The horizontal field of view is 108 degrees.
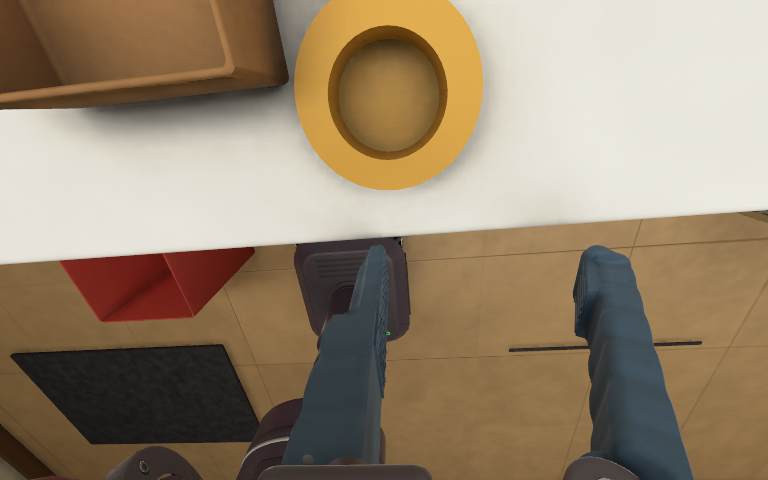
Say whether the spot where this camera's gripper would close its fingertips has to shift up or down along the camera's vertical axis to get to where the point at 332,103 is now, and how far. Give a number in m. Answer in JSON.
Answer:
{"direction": "up", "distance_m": 0.088}

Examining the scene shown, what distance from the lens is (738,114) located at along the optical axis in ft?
0.51

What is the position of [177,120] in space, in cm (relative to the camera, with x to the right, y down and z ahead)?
(-12.2, -7.0, 16.7)

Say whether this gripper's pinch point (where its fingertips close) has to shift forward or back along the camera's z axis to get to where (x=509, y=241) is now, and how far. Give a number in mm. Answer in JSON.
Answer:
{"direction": "forward", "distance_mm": 973}

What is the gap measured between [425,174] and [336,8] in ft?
0.27

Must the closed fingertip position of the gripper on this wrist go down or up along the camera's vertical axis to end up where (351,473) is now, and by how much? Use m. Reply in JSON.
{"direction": "down", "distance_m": 0.021}

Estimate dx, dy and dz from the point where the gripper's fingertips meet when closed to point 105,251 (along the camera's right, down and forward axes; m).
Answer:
(-0.208, -0.011, 0.006)

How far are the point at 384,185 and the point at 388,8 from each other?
76 mm

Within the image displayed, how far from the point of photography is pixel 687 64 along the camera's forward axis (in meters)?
0.14

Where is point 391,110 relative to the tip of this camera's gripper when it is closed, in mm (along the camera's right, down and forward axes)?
(2, -92, -43)

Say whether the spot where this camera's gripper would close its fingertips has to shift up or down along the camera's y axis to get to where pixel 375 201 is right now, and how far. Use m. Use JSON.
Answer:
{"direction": "up", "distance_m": 0.044}

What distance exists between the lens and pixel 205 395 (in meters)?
1.65

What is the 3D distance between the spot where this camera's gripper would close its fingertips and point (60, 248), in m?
0.24

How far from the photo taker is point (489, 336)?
1404 millimetres

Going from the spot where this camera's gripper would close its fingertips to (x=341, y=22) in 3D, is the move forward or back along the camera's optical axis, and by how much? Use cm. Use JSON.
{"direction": "back", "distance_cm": 8.1}

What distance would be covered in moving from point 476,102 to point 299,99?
0.279ft

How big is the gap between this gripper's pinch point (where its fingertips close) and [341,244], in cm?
83.1

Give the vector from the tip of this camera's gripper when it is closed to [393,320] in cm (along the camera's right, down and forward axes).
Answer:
(3.5, 30.2, 92.4)

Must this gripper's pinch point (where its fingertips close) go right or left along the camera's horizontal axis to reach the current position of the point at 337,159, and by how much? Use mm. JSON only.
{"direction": "left", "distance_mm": 27}

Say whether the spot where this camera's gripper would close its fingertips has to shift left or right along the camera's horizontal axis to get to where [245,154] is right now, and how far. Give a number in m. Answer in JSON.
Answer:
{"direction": "left", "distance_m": 0.088}
